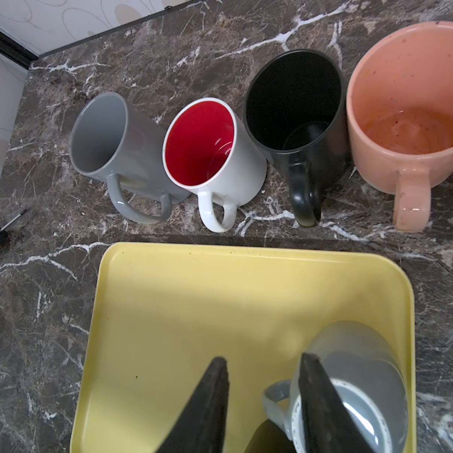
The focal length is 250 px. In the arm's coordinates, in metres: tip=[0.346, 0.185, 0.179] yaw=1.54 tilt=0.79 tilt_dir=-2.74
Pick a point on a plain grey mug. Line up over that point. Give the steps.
Plain grey mug: pixel (353, 345)
Spot straight below the gripper: (328, 319)
Offset right in the image ≈ 0.025 m
Offset up in the image ≈ -0.008 m
Image right, in the arm's axes = (cos(yaw), sin(yaw)) = (cos(1.54), sin(1.54)) = (0.031, 1.000)
Image up, in the arm's axes = (-sin(yaw), cos(yaw)) = (-1.000, 0.031)
Move = offset right * image right + offset up * image up = 0.025 * (0.031, 1.000) + (-0.008) * (-1.000, 0.031) = (0.009, 0.025) m
Goal = tip + move = (0.346, 0.185) + (0.009, 0.025) = (0.355, 0.210) m
Distance to move = sqrt(0.009^2 + 0.025^2) = 0.027 m
Lined up to begin with (within 0.02 m)? 0.027 >= 0.02, so no
